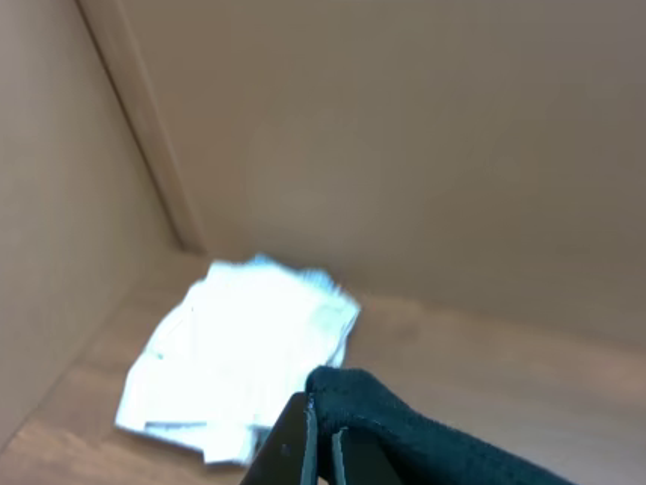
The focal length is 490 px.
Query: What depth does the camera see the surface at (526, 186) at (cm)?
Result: 59.9 centimetres
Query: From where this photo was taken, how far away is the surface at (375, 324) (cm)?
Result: 79.3 centimetres
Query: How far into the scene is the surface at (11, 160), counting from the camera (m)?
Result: 0.600 metres
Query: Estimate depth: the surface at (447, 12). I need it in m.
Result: 0.486 metres
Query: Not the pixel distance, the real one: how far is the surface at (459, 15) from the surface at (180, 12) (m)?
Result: 0.323 metres
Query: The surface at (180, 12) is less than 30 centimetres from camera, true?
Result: No
